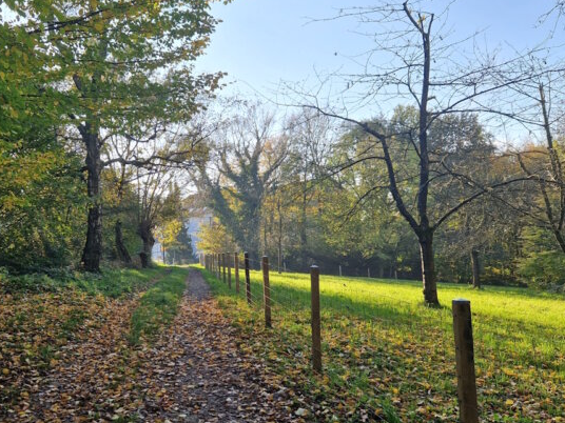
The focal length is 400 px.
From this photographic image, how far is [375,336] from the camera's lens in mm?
7445

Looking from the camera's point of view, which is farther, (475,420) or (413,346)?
(413,346)

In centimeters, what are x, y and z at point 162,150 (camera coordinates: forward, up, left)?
(2652, 398, 784)

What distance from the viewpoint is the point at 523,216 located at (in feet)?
40.5

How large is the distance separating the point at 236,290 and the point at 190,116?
6.14m

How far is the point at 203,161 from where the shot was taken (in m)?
20.3

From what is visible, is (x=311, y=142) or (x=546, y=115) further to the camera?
(x=311, y=142)

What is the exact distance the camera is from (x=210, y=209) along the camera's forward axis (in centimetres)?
4603

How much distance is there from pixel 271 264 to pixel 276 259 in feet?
3.44

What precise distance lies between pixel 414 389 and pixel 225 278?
15.3m

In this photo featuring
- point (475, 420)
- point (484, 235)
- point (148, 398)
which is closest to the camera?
point (475, 420)

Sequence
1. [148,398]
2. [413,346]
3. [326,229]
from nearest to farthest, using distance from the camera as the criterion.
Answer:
[148,398] → [413,346] → [326,229]

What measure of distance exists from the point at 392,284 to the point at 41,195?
680 inches

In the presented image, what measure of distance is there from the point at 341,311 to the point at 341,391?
16.1ft

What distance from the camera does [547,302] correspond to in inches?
578

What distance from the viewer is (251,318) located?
30.4ft

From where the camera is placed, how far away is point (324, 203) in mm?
16723

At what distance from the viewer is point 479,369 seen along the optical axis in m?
5.63

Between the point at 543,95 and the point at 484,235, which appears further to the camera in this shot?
the point at 484,235

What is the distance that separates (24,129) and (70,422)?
185 inches

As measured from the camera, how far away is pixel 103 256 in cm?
2748

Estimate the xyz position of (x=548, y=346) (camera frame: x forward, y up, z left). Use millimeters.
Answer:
(6758, -2361, -4640)

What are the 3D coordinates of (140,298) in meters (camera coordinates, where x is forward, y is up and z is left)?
(13.93, -3.00, 4.87)
